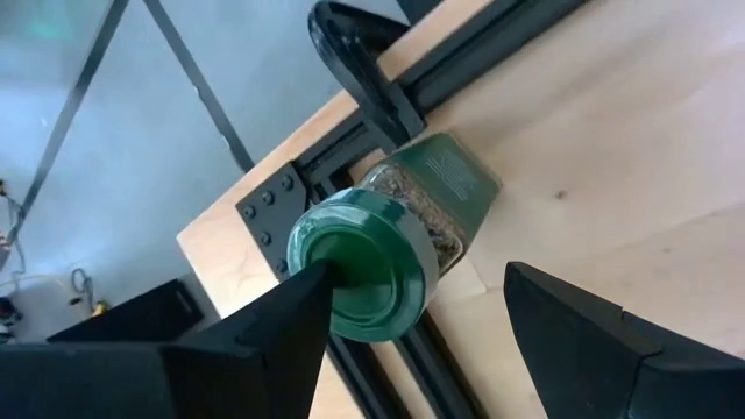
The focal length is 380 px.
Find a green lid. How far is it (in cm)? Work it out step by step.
Location: (361, 232)
Opposite edges: (324, 202), (411, 325)
Size in the image = √((411 − 324)² + (325 − 202)²) = 151 px
Physical size ≈ 4.2 cm
Depth = focal length × physical size / size in the image = 380 × 4.2 / 151 = 10.6 cm
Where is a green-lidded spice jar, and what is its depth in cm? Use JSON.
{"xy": [394, 227], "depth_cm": 10.1}
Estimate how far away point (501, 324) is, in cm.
20.6
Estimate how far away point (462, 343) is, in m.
0.220
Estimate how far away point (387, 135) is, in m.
0.179
